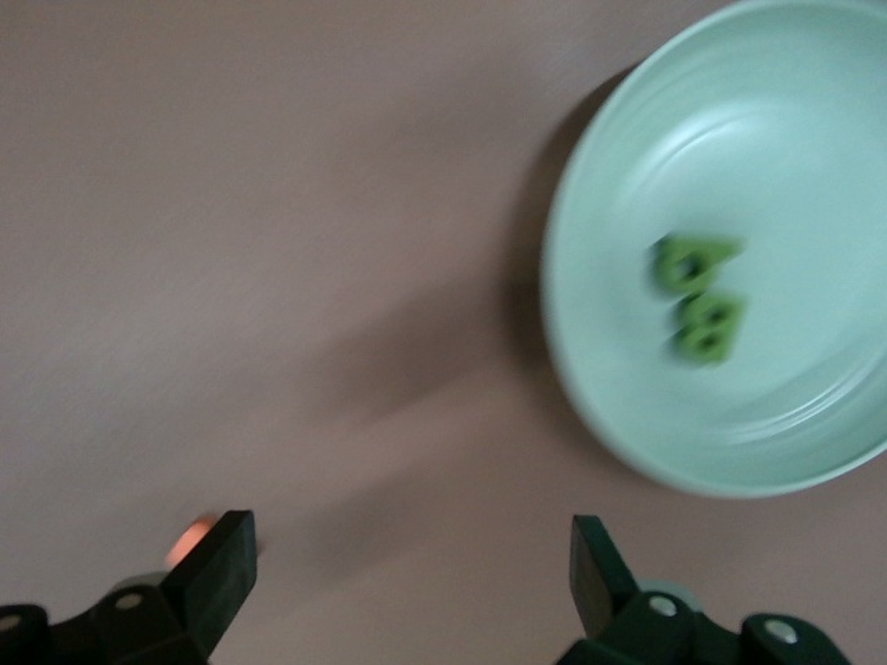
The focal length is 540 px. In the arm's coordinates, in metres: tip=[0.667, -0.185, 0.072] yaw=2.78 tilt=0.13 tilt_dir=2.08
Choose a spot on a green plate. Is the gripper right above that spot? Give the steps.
Green plate: pixel (778, 445)
Spot straight below the gripper: (406, 448)
Error right in the image ≈ 0.169 m
Error up in the image ≈ -0.002 m
Image right, in the arm's axes = (cos(yaw), sin(yaw)) = (cos(2.78), sin(2.78)) = (-0.935, 0.354)
Image up, in the arm's axes = (-sin(yaw), cos(yaw)) = (-0.354, -0.935)
Move = error right × image right + error up × image up = 0.169 × (-0.935, 0.354) + (-0.002) × (-0.354, -0.935) = (-0.157, 0.062) m
Target = tip + move = (0.667, -0.185) + (-0.157, 0.062) = (0.510, -0.123) m
Distance to move = √((-0.157)² + 0.062²) = 0.169 m
Lined up (within 0.02 m)? 0.169 ≥ 0.02, so no
